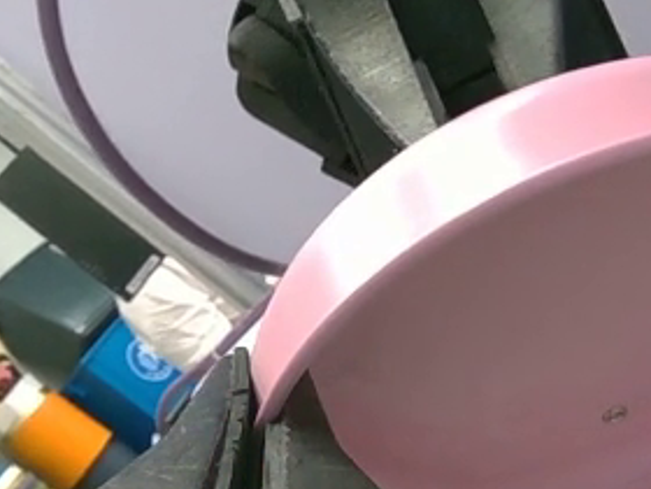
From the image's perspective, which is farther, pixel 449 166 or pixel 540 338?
pixel 540 338

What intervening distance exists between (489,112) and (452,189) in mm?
13

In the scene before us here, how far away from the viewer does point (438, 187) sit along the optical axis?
0.108m

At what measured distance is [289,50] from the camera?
0.312 m

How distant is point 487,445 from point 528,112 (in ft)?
0.283

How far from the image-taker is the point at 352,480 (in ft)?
0.306

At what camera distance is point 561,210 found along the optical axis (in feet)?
0.455

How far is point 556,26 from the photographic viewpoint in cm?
19.2

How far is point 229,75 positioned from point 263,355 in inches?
25.28

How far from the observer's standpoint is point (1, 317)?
2.671 m

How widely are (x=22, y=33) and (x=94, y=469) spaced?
1.821 meters

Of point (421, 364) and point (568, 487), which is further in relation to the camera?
point (568, 487)

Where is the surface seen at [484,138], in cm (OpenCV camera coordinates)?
(1.9, -1.2, 10.9)

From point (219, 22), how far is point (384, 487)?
60.2 cm

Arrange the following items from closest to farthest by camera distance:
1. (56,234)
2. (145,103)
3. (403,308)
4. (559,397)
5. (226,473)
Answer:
(226,473) → (403,308) → (559,397) → (145,103) → (56,234)

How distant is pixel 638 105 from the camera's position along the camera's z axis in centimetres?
10.4

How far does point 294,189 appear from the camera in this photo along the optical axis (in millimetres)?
777

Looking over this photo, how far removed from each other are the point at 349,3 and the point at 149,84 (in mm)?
593

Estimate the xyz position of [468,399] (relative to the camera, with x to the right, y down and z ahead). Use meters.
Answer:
(0.026, 0.028, 0.168)

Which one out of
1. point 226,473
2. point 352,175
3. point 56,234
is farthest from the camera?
point 56,234

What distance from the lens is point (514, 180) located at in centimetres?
10.1

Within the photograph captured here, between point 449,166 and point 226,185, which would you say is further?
point 226,185

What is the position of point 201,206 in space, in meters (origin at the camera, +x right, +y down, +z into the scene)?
(-0.113, -0.035, 0.827)
